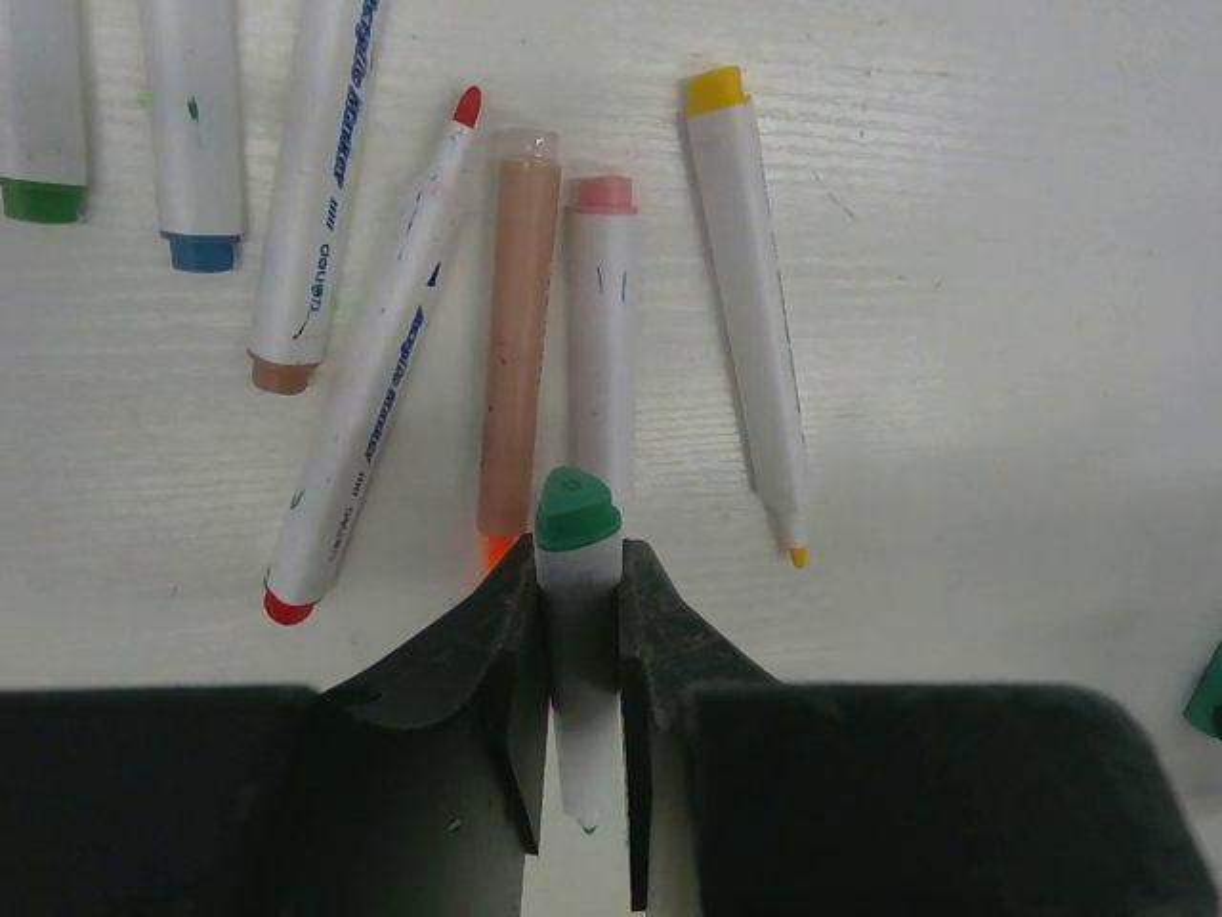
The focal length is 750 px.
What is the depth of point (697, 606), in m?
0.187
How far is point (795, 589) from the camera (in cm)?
19.2
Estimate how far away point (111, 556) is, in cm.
15.1
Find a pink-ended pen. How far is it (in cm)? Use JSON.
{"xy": [604, 344], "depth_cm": 15.4}
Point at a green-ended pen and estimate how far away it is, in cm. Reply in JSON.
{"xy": [577, 516], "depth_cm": 11.7}
